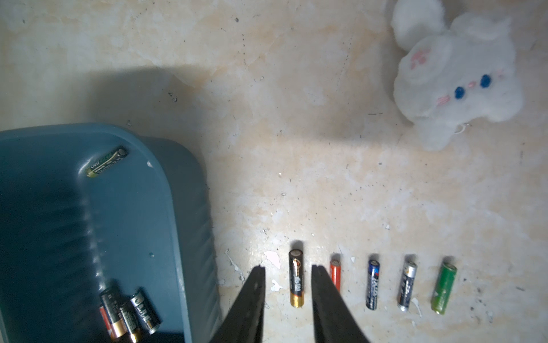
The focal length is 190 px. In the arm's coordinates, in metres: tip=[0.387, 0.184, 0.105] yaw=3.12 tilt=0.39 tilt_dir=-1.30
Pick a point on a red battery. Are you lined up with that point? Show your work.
Red battery: pixel (335, 265)
Going straight down, the gripper lands at: (295, 216)
Gap right in the image ≈ 0.039 m
Gap up in the image ≈ -0.040 m
Image right, in the arm's axes = (cos(yaw), sin(yaw)) = (cos(3.12), sin(3.12)) = (-1.000, 0.022)
Image up, in the arm's axes = (-sin(yaw), cos(yaw)) = (-0.022, -1.000)
Move = gap right × image right + gap up × image up = 0.039 × (-1.000, 0.022) + (-0.040) × (-0.022, -1.000) = (-0.038, 0.041) m
New position = tip + move = (0.387, 0.184) + (-0.038, 0.041) = (0.349, 0.225) m
Distance to move = √((-0.038)² + 0.041²) = 0.056 m
Lined up (within 0.02 m)? 0.056 ≥ 0.02, so no
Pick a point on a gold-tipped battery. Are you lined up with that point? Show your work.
Gold-tipped battery: pixel (295, 254)
Going straight down, the gripper lands at: (295, 216)
Gap right in the image ≈ 0.002 m
Gap up in the image ≈ -0.031 m
Image right, in the arm's axes = (cos(yaw), sin(yaw)) = (cos(3.12), sin(3.12)) = (-1.000, 0.022)
Image up, in the arm's axes = (-sin(yaw), cos(yaw)) = (-0.022, -1.000)
Move = gap right × image right + gap up × image up = 0.002 × (-1.000, 0.022) + (-0.031) × (-0.022, -1.000) = (-0.001, 0.031) m
New position = tip + move = (0.387, 0.184) + (-0.001, 0.031) = (0.386, 0.215) m
Distance to move = √((-0.001)² + 0.031²) = 0.031 m
Lined up (within 0.02 m)? 0.031 ≥ 0.02, so no
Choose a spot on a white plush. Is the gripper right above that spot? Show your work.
White plush: pixel (465, 55)
Going straight down, the gripper lands at: (295, 216)
Gap right in the image ≈ 0.107 m
Gap up in the image ≈ 0.115 m
Image right, in the arm's axes = (cos(yaw), sin(yaw)) = (cos(3.12), sin(3.12)) = (-1.000, 0.022)
Image up, in the arm's axes = (-sin(yaw), cos(yaw)) = (-0.022, -1.000)
Move = gap right × image right + gap up × image up = 0.107 × (-1.000, 0.022) + 0.115 × (-0.022, -1.000) = (-0.110, -0.113) m
New position = tip + move = (0.387, 0.184) + (-0.110, -0.113) = (0.277, 0.071) m
Distance to move = √((-0.110)² + (-0.113)²) = 0.158 m
Lined up (within 0.02 m)? 0.158 ≥ 0.02, so no
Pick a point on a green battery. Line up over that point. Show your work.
Green battery: pixel (448, 273)
Going straight down, the gripper lands at: (295, 216)
Gap right in the image ≈ 0.135 m
Gap up in the image ≈ -0.041 m
Image right, in the arm's axes = (cos(yaw), sin(yaw)) = (cos(3.12), sin(3.12)) = (-1.000, 0.022)
Image up, in the arm's axes = (-sin(yaw), cos(yaw)) = (-0.022, -1.000)
Move = gap right × image right + gap up × image up = 0.135 × (-1.000, 0.022) + (-0.041) × (-0.022, -1.000) = (-0.134, 0.044) m
New position = tip + move = (0.387, 0.184) + (-0.134, 0.044) = (0.253, 0.228) m
Distance to move = √((-0.134)² + 0.044²) = 0.141 m
Lined up before moving (within 0.02 m)? 0.141 ≥ 0.02, so no
